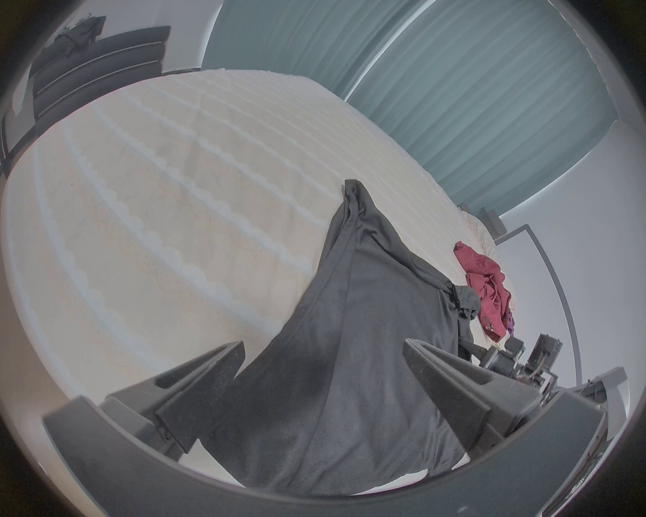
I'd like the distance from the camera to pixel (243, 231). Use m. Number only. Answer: 0.181
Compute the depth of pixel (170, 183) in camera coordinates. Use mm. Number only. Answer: 153
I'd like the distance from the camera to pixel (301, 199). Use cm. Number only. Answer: 24.8
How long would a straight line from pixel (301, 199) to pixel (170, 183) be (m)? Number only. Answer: 0.175
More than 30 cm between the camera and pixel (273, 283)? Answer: no
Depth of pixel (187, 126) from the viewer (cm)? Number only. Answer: 19.6
